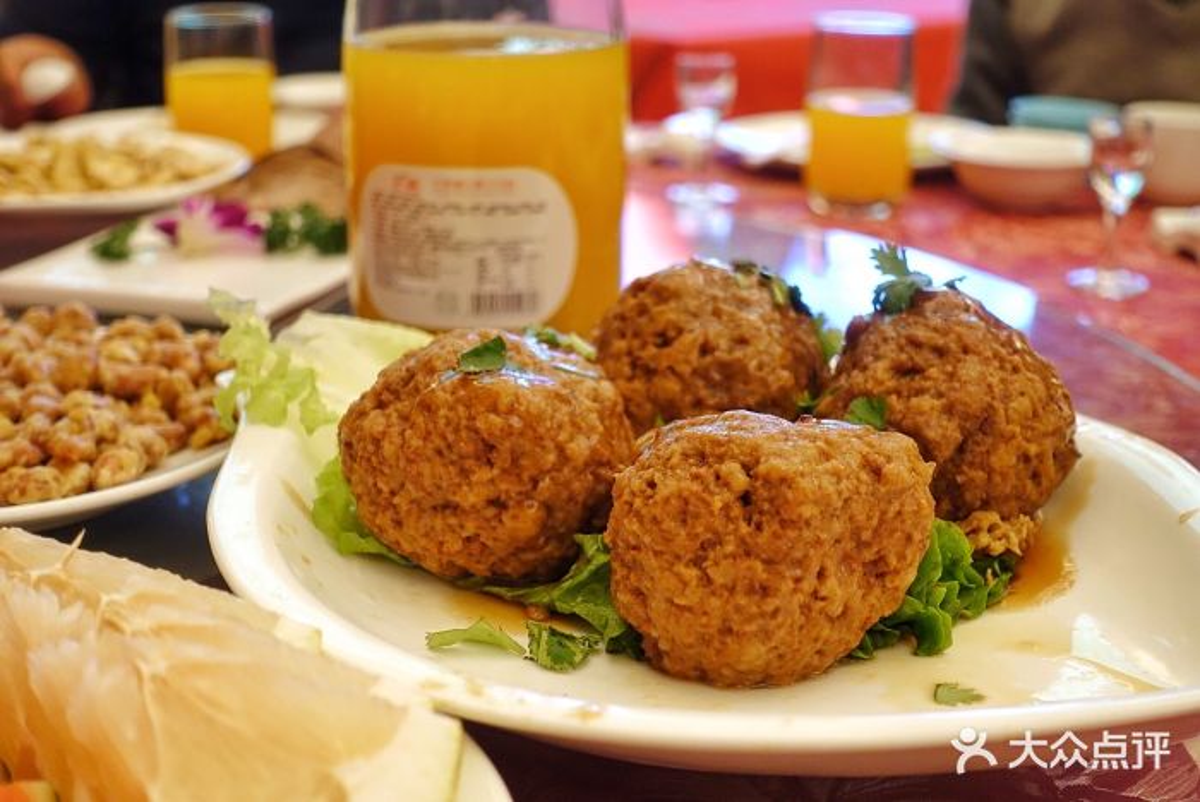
I need the actual distance from the glass of orange juice at <859, 113> to the wine glass at <1115, 199>, not the on-screen one. Use metres. Leave out the unit. Answer: 0.18
Tell me how long the glass of orange juice at <859, 113> is, end to end. Use metres. Leave out the unit. Answer: 0.13
What's the glass of orange juice at <859, 113>'s width (metres)? Leave out the unit. Answer: 0.07
